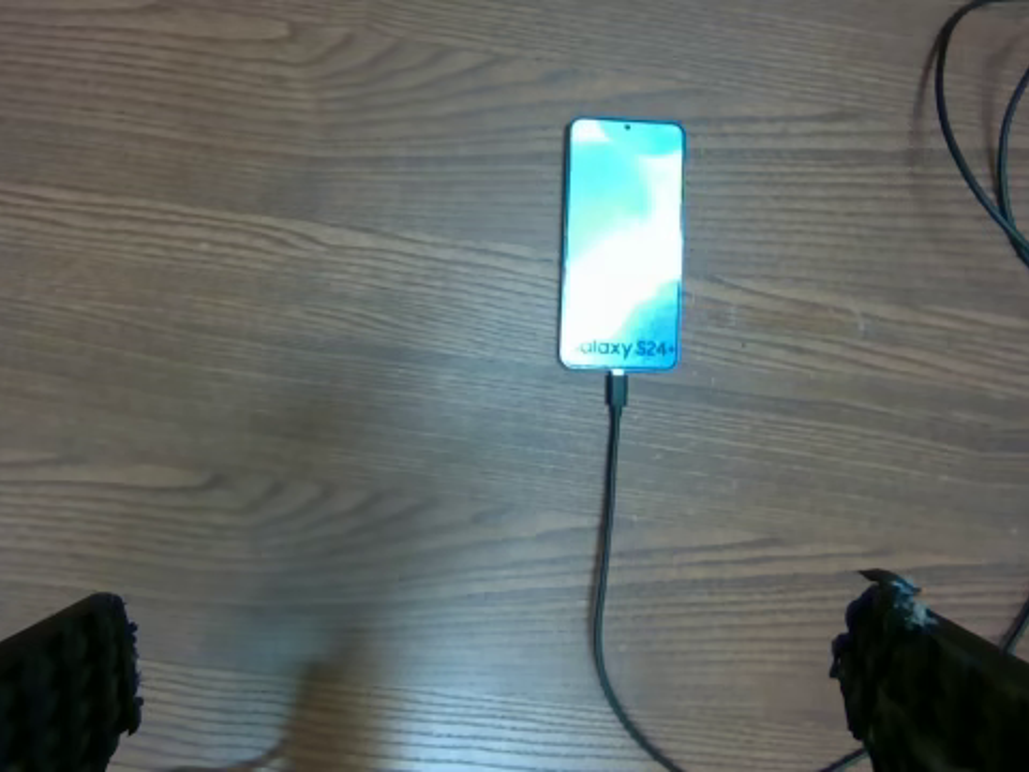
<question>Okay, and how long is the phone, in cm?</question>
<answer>15.7</answer>
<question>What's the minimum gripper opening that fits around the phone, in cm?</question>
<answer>7.6</answer>
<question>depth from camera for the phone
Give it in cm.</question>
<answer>43.7</answer>
